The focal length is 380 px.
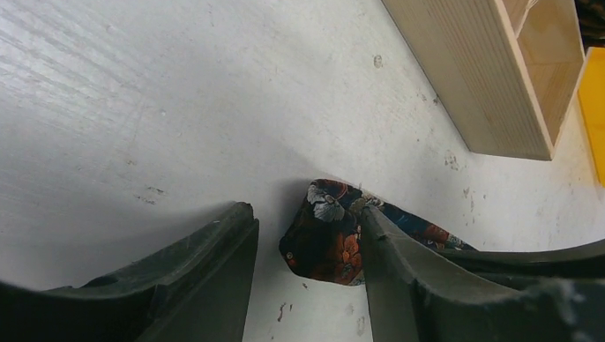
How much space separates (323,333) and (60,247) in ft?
0.42

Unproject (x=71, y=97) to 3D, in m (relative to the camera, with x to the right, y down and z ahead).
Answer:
(-0.066, -0.021, 0.111)

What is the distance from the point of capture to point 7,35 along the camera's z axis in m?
0.10

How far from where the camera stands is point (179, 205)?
0.14m

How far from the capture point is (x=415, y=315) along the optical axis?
6.0 cm

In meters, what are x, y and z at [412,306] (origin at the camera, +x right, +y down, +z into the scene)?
(0.018, 0.023, 0.063)

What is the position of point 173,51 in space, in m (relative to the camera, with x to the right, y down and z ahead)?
(-0.043, -0.040, 0.128)

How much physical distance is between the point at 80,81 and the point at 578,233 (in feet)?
2.01

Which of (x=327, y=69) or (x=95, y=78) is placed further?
(x=327, y=69)

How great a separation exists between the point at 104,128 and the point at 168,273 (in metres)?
0.06

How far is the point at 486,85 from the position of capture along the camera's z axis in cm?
20.4

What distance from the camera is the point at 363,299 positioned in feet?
0.70

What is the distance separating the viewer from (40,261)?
11.2cm

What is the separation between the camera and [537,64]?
10.57 inches

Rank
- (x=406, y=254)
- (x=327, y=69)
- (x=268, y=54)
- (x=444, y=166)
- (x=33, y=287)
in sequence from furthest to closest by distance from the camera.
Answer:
(x=444, y=166), (x=327, y=69), (x=268, y=54), (x=33, y=287), (x=406, y=254)

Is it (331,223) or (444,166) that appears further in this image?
(444,166)

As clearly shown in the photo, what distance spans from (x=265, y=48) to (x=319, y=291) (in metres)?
0.12

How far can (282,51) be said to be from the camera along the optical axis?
15.5cm

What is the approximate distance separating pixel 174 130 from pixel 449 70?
153mm

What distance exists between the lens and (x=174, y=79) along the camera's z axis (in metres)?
0.13

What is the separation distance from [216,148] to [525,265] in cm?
15.4

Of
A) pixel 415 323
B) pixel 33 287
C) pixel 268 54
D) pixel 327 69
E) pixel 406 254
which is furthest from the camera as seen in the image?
pixel 327 69

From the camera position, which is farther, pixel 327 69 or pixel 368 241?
pixel 327 69
